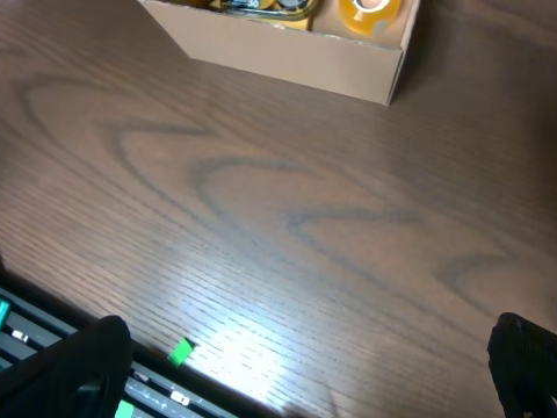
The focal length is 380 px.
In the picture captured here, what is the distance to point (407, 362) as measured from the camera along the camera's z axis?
303mm

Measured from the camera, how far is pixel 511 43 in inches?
12.20

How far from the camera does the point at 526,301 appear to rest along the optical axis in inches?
11.42

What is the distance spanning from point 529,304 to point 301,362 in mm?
193

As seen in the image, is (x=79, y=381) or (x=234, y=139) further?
(x=234, y=139)

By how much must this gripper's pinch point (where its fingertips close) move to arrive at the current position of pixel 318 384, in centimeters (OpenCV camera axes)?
(2.8, 11.3, 21.9)

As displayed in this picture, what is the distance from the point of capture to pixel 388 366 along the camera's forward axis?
12.02 inches

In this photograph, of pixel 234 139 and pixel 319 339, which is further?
pixel 234 139

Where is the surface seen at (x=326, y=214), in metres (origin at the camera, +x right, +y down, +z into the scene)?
(0.043, 0.004, 0.326)

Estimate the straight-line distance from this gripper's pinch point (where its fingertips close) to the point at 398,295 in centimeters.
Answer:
23.7

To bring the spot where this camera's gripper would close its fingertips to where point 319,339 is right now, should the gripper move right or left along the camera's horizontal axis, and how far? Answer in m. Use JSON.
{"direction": "right", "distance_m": 0.029}

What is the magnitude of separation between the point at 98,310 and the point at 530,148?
16.00 inches

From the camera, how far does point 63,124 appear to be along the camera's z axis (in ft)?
1.243

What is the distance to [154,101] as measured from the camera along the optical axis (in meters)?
0.364

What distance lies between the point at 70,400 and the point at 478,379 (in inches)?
12.13

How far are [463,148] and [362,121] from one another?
0.089m

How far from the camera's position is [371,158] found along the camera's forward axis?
12.71 inches

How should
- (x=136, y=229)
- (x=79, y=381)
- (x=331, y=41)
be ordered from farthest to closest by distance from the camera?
(x=136, y=229)
(x=331, y=41)
(x=79, y=381)

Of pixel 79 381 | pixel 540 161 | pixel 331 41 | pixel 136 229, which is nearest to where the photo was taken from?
pixel 79 381

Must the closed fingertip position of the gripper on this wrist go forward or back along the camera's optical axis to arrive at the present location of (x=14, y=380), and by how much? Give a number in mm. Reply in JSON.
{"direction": "back", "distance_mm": 27}

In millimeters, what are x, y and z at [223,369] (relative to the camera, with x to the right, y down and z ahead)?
(-47, 139, 330)

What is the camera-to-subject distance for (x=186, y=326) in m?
0.339

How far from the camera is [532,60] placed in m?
0.306

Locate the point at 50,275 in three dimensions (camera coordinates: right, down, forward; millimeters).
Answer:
(-213, 63, 366)

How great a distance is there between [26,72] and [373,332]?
1.369ft

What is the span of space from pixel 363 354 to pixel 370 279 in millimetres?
63

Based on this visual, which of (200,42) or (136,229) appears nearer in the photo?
(200,42)
